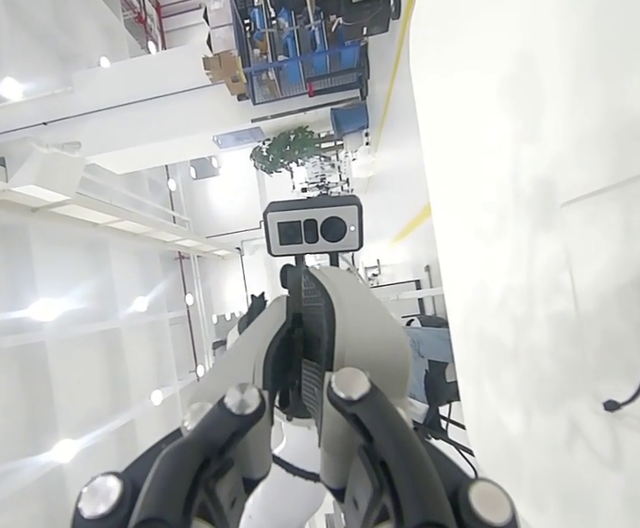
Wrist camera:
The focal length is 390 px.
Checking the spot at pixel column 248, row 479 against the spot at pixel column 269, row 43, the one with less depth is the spot at pixel column 248, row 479.
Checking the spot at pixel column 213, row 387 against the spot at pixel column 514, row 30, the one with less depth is the spot at pixel column 213, row 387.
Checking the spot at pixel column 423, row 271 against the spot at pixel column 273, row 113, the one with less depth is the spot at pixel column 423, row 271.
